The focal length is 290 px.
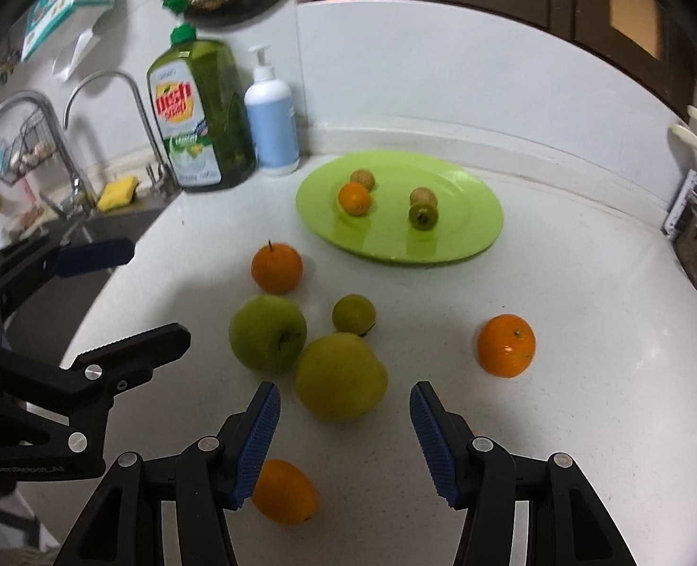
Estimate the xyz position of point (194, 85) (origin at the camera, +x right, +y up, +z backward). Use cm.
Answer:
(-17.6, 23.7, -24.8)

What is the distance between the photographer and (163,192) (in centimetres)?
39.0

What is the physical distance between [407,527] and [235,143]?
42.9 cm

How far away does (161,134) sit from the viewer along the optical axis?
29.9 centimetres

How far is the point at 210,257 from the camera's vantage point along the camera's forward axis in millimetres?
272

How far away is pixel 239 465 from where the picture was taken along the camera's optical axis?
6.5cm

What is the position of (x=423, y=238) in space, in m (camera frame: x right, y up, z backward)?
(0.071, 0.042, -0.267)

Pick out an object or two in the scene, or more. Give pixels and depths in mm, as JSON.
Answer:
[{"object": "tabletop", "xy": [578, 433], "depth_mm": 140}, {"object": "yellow apple", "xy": [339, 376], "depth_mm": 139}]

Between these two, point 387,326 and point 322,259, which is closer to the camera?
point 387,326

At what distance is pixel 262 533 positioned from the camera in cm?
11.5

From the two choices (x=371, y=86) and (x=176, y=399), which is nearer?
(x=176, y=399)

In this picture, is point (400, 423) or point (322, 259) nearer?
point (400, 423)

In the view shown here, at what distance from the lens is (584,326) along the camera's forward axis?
20.1 centimetres

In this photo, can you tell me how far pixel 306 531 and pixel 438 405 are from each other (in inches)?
4.44

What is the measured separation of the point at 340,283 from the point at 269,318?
0.289ft

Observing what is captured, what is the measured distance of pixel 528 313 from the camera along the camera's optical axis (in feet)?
0.701

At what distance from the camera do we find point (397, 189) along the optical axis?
0.332 meters

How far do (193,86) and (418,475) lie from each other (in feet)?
1.390
